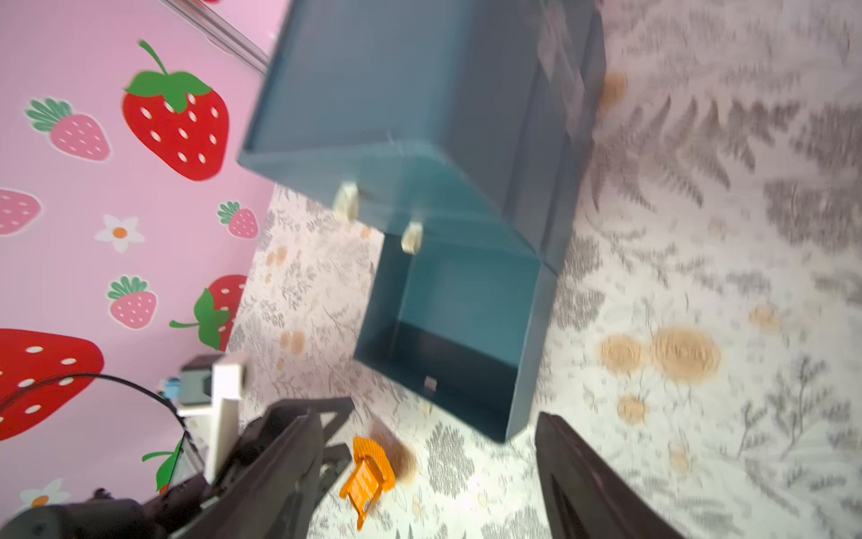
| fingertips → the grey floral-print table cover at x=701, y=365 | 24.0 cm |
